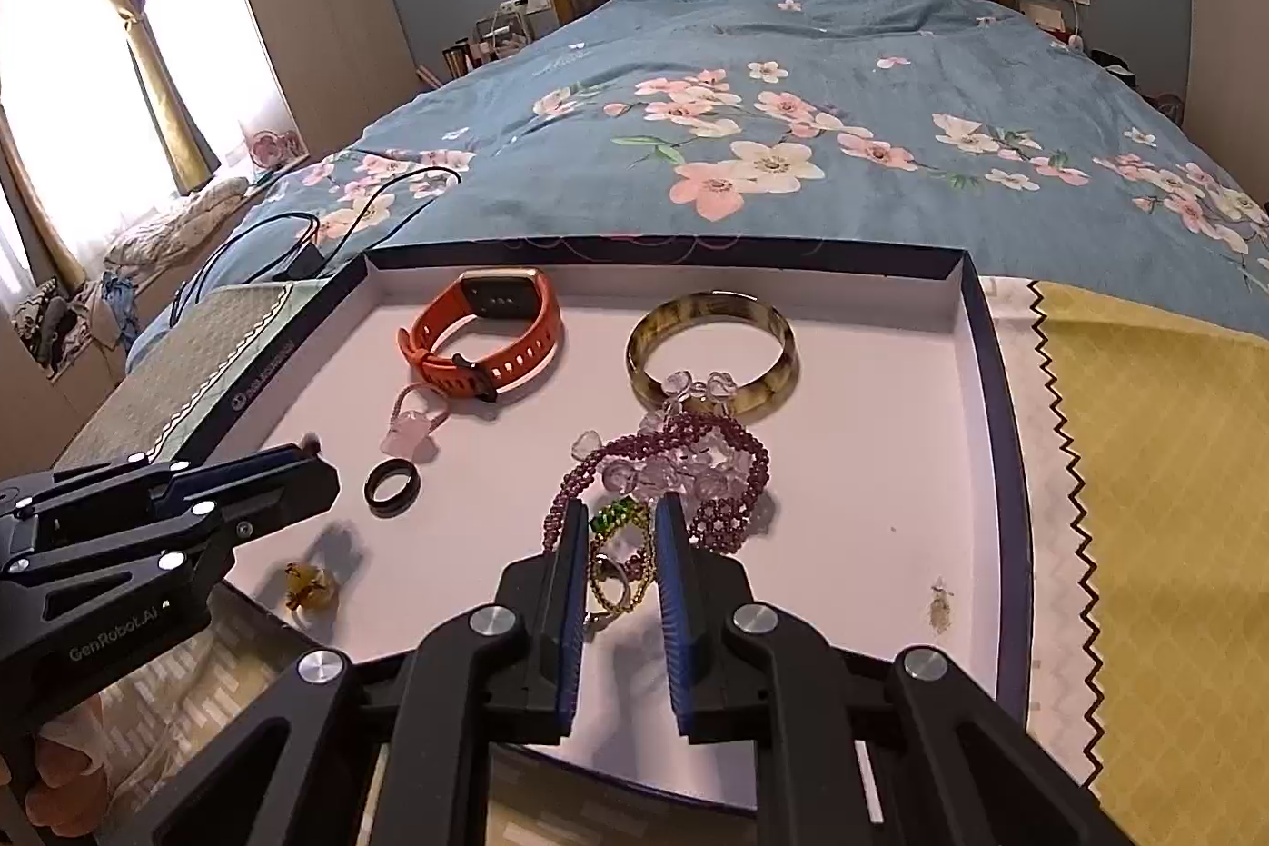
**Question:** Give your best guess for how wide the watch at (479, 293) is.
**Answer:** ~6.4 cm

